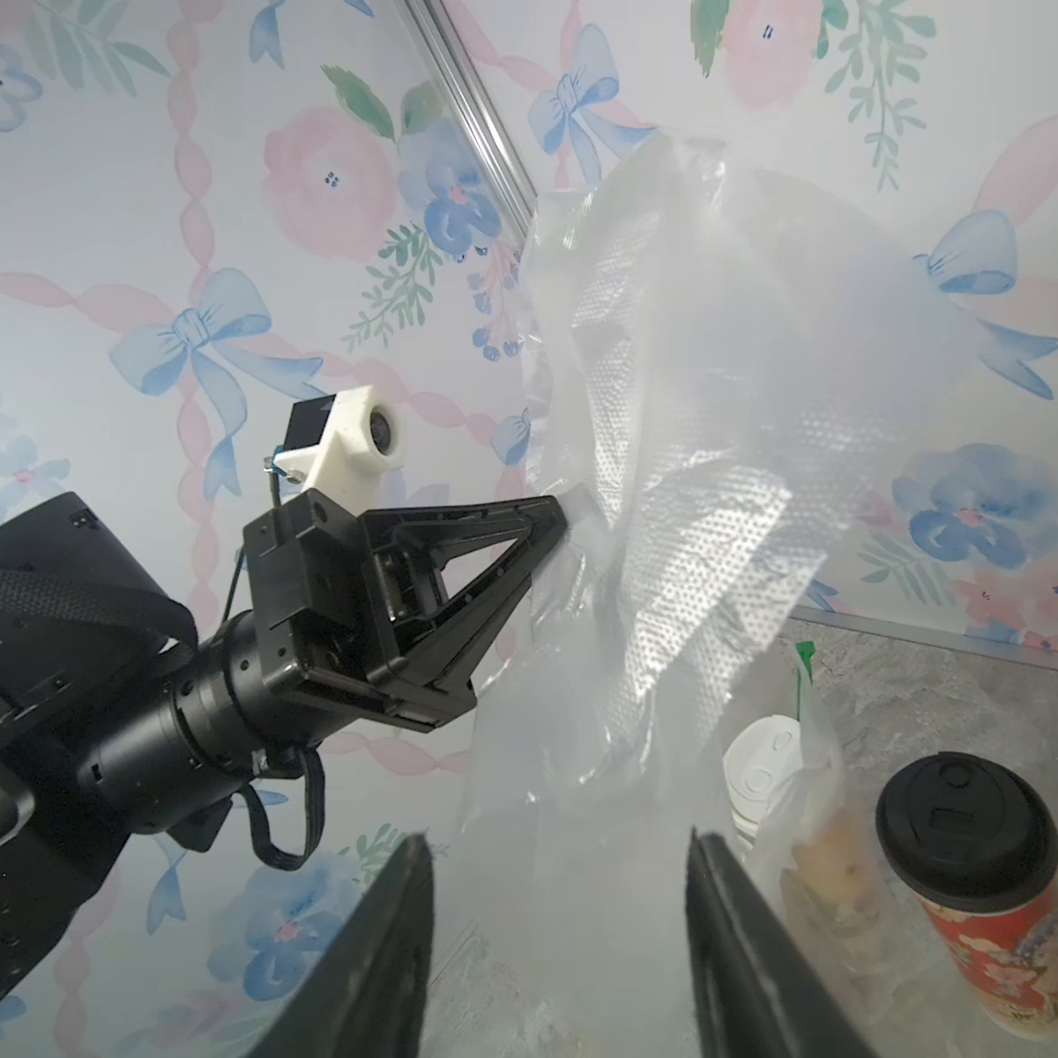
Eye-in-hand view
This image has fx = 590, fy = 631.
<question>Estimate depth: the black lid at column 964, row 824. No need to be exact.</question>
<answer>0.34 m</answer>
<question>Could you tell me whether the black lid at column 964, row 824 would fit into a gap 0.04 m wide?</question>
<answer>no</answer>
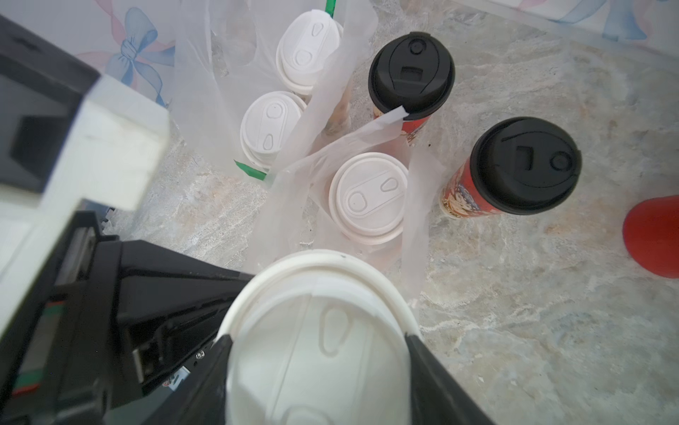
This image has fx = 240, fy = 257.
<question>Estimate depth: the white lid at column 366, row 201. No need to be exact.</question>
<answer>0.25 m</answer>
<question>Could you tell me whether the white lid at column 366, row 201 would fit into a gap 0.15 m wide?</question>
<answer>yes</answer>
